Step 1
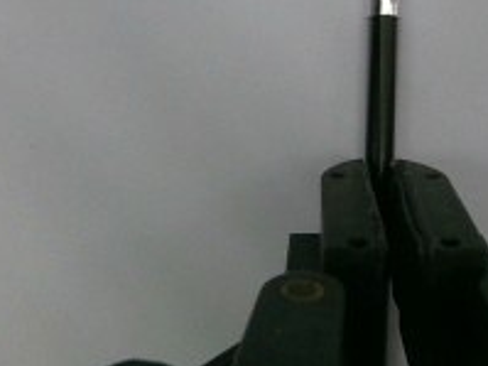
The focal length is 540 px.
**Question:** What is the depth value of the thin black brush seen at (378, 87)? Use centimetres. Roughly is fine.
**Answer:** Approx. 11 cm

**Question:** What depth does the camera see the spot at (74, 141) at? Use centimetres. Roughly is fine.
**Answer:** Approx. 12 cm

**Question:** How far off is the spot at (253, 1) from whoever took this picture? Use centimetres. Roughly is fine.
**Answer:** Approx. 11 cm

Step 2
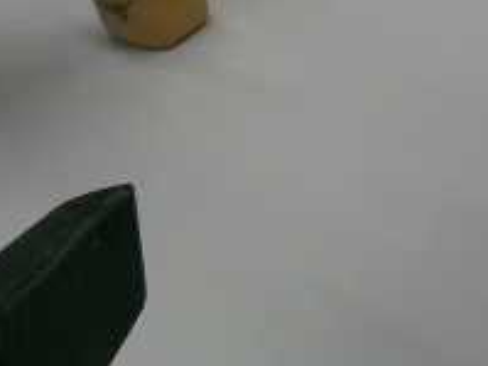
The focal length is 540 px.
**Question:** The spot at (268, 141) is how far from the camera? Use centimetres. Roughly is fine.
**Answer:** Approx. 31 cm

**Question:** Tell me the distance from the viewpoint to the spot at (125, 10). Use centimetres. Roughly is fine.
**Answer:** Approx. 39 cm

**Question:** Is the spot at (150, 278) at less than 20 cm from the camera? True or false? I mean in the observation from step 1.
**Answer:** True

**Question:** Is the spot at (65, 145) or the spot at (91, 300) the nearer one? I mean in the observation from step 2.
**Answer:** The spot at (91, 300)

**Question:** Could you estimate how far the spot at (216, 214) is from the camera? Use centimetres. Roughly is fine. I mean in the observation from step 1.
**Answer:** Approx. 12 cm

